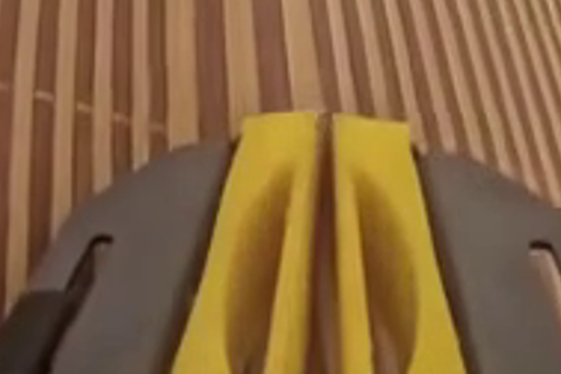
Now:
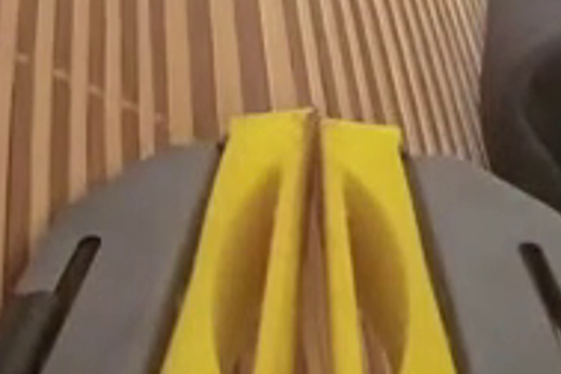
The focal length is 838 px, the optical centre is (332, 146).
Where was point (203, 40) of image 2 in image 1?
[203, 40]
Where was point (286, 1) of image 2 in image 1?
out of view
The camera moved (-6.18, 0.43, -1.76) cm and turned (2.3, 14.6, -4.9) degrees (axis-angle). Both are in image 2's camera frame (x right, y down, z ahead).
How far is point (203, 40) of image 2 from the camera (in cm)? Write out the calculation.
Match in image 1: (203, 40)
Lens distortion: small
With the camera's turn undone = (203, 40) rotated by (-2.3, -14.6, 4.9) degrees = (-19, 47)
Disparity in x = -19 − 203 = -222 px
Pixels from centre = -19 − 332 = -351 px
Depth = (focal length × move right − pixels from centre × move ahead) ÷ disparity = (838 × (-6.18) − (-351) × (-1.76)) ÷ (-222) = (-5178.84 − 617.76) ÷ (-222) = -5796.6 ÷ (-222) = 26.1 cm
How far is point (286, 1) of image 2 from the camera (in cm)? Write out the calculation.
Match in image 1: out of view, so can't triangulate
Depth by eye ≈ 30.8 cm
